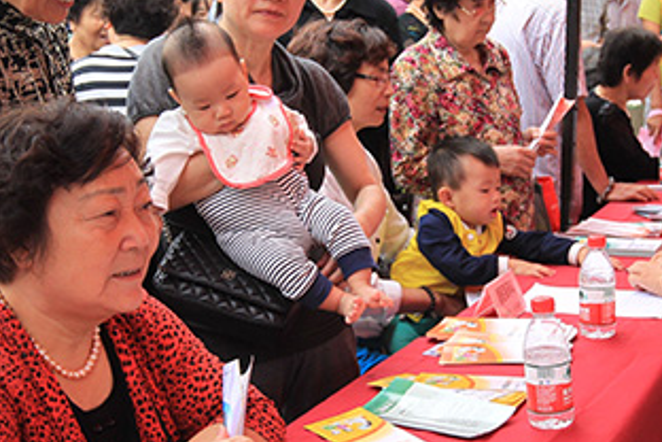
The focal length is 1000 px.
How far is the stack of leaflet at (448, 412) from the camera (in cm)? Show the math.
Edge pixels: (374, 396), (506, 422)
Physical size ~ 27.9 cm
Apparent size = sqrt((506 - 374)**2 + (422 - 396)**2) = 135 px
Distance from the camera = focal length * physical size / apparent size = 1000 * 27.9 / 135 = 206.7 cm
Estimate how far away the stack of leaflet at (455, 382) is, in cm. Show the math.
Edge pixels: (368, 383), (525, 397)
Physical size ~ 34.8 cm
Apparent size = sqrt((525 - 368)**2 + (397 - 383)**2) = 158 px
Distance from the camera = focal length * physical size / apparent size = 1000 * 34.8 / 158 = 220.3 cm
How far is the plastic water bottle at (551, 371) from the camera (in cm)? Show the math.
Edge pixels: (545, 294), (551, 429)
Physical size ~ 26.2 cm
Apparent size = sqrt((551 - 545)**2 + (429 - 294)**2) = 135 px
Distance from the camera = focal length * physical size / apparent size = 1000 * 26.2 / 135 = 194.1 cm
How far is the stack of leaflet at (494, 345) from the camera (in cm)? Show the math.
Edge pixels: (430, 336), (577, 332)
Physical size ~ 36.6 cm
Apparent size = sqrt((577 - 430)**2 + (336 - 332)**2) = 147 px
Distance from the camera = focal length * physical size / apparent size = 1000 * 36.6 / 147 = 249.0 cm
